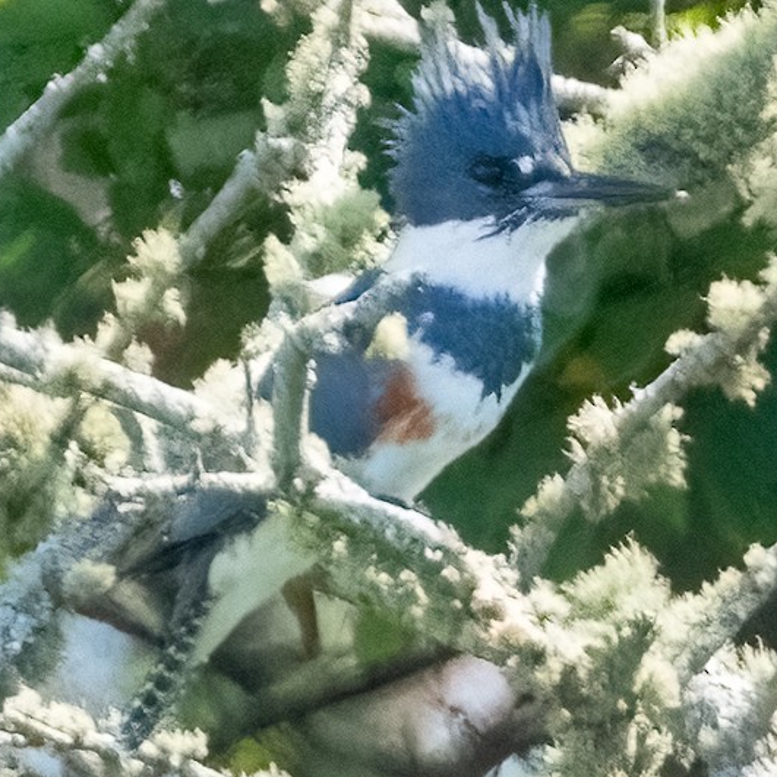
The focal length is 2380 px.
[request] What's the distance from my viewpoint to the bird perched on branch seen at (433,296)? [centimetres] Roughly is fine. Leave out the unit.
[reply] 96
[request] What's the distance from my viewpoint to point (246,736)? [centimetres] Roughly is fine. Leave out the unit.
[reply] 108
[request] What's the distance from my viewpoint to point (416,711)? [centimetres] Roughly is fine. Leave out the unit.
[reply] 107
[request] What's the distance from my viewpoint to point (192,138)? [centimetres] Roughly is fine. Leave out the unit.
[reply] 98
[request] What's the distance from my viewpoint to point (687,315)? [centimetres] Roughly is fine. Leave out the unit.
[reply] 91
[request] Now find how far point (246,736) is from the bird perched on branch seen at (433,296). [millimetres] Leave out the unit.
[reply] 242
